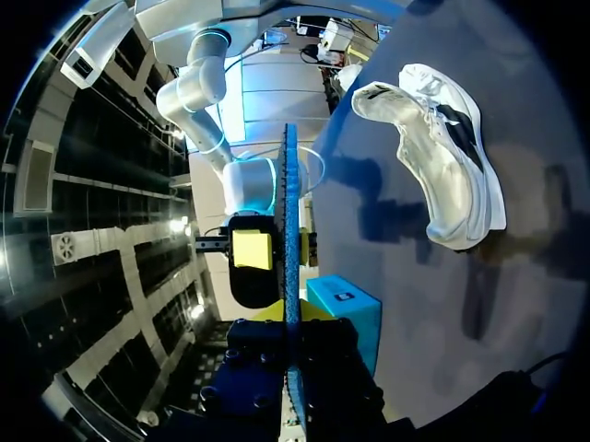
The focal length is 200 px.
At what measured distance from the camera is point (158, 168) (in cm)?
449.3

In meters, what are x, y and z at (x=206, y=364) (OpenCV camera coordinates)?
(-2.953, 4.741, 4.929)

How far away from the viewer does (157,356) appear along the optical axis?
330.9 cm

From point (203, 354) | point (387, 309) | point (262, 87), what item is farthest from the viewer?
point (203, 354)

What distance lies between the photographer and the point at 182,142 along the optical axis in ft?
18.473

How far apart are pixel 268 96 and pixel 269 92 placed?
6.1 cm

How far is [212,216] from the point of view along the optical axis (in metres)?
2.249

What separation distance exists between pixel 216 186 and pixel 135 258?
3.423 meters

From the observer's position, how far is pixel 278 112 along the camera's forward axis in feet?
7.072

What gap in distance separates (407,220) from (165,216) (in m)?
6.141

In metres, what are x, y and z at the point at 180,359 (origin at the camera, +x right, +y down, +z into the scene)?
(-3.546, 4.204, 4.252)

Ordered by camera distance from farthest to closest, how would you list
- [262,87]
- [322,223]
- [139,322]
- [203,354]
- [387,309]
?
[203,354] > [139,322] > [262,87] > [322,223] > [387,309]

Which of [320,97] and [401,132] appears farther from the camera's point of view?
[320,97]

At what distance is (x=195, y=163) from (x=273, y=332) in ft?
7.978

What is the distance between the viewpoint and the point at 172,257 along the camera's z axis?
17.036ft

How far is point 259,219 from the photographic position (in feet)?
0.730

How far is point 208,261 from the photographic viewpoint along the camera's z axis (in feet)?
7.859

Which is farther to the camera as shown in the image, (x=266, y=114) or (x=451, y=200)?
(x=266, y=114)

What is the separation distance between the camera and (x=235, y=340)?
0.225 feet

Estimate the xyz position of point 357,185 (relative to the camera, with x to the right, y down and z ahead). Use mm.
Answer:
(193, -121, 560)

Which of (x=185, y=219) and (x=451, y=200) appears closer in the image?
(x=451, y=200)

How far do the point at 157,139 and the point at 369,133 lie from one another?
6.133m

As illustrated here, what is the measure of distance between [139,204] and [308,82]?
464.1cm
